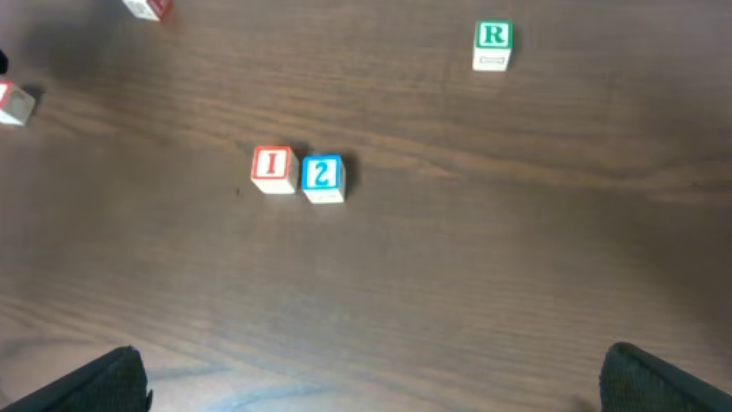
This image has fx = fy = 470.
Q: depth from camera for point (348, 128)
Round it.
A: 42 centimetres
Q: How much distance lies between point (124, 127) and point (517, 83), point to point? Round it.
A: 37 centimetres
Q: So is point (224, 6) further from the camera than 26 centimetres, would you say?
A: yes
